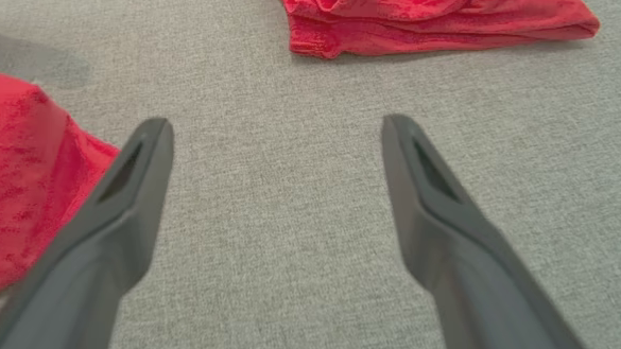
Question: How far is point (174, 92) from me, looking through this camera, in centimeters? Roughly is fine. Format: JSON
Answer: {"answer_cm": 27}

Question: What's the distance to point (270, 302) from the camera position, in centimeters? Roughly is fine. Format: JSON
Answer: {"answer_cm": 21}

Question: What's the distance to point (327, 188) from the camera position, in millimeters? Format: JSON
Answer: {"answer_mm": 238}

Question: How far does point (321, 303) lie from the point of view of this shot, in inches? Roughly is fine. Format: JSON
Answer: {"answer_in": 8}

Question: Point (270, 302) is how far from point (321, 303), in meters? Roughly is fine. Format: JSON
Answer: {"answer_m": 0.02}

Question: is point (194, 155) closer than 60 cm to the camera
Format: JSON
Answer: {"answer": true}

